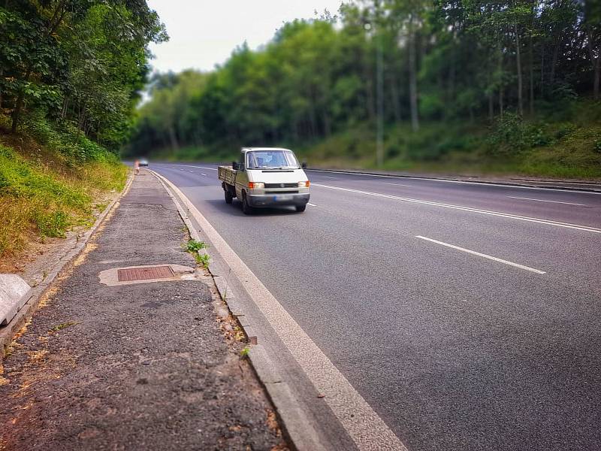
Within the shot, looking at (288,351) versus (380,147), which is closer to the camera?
(288,351)

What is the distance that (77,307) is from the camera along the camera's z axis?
5.16 m

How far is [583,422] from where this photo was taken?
2939 mm

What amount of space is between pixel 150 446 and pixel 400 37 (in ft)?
179

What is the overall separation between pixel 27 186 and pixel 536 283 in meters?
11.2

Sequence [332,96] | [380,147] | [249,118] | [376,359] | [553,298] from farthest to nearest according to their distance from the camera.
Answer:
1. [249,118]
2. [332,96]
3. [380,147]
4. [553,298]
5. [376,359]

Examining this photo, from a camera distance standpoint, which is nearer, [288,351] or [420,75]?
[288,351]

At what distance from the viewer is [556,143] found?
2322 cm

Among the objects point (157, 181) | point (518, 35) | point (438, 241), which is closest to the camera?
point (438, 241)

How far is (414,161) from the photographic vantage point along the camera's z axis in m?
36.7

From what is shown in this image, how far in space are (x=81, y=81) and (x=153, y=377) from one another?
18.5 metres

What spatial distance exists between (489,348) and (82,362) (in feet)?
11.8

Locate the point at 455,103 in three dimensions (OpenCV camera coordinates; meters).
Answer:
(14.39, -11.33, 41.31)

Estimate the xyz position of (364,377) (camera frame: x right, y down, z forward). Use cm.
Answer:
(51, 122, 357)

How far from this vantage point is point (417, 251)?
25.7 ft

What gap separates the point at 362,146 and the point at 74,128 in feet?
107

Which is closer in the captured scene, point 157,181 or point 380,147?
point 157,181

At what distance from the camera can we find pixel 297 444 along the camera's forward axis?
105 inches

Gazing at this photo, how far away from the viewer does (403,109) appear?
55.6 meters

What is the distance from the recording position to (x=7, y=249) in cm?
694

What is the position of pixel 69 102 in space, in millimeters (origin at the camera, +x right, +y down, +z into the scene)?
(-11439, -6082, 22047)

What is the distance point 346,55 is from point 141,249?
55.5 m

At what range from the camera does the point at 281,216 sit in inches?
497
